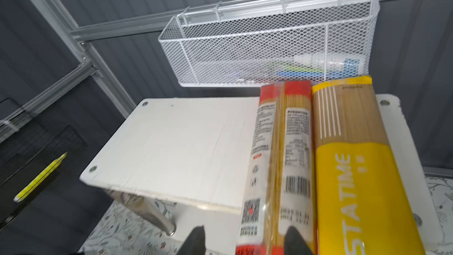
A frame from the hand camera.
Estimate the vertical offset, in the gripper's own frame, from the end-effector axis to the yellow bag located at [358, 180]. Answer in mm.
It's 56 mm down in the gripper's frame.

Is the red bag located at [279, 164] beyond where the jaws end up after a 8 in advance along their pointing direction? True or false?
False

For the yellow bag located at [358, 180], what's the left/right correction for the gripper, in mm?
Maybe 118 mm to the right.

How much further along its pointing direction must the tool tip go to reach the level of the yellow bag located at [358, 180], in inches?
3.8 in more.

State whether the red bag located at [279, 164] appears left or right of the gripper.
That's right.

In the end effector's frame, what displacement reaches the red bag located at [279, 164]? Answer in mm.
Move the gripper 43 mm to the right, 63 mm down and 130 mm forward.

